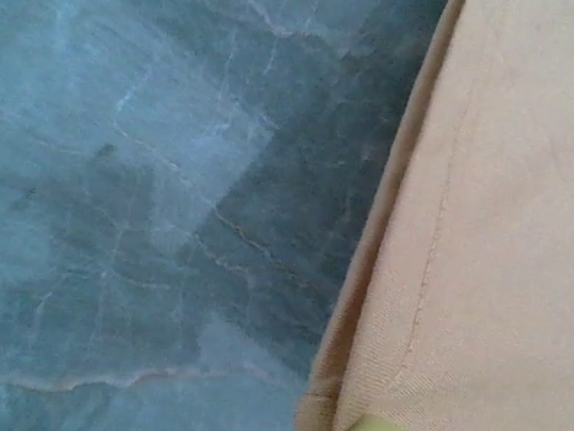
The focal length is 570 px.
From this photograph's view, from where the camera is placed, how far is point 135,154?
0.175m

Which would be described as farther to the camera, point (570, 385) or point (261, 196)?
point (570, 385)

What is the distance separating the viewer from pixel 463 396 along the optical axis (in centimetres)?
19.7

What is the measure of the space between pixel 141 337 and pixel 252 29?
102 millimetres

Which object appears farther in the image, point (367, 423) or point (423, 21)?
point (423, 21)

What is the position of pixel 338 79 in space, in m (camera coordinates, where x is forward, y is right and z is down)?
(0.194, 0.018, -0.046)

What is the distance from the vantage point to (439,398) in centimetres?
19.4

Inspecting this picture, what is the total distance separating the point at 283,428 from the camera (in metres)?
0.191

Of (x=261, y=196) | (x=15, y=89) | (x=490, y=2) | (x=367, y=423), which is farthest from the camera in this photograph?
(x=490, y=2)

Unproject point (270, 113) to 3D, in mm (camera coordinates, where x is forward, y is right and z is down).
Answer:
(187, -5, -33)

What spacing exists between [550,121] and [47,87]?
17.4 cm

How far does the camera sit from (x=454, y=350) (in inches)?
7.74

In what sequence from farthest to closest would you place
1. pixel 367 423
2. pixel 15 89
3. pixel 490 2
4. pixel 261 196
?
pixel 490 2 > pixel 261 196 > pixel 15 89 > pixel 367 423

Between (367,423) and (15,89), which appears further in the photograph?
(15,89)

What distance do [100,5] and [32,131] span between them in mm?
41

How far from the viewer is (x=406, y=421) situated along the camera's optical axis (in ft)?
0.623

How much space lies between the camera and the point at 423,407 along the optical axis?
0.631ft

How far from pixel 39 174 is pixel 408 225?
0.116m

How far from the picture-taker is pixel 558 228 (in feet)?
0.696

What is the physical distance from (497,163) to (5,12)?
16.4 centimetres

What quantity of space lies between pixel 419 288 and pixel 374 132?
0.056 m

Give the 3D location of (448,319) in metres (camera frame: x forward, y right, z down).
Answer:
(0.197, 0.057, 0.037)

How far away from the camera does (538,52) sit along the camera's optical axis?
0.697 ft
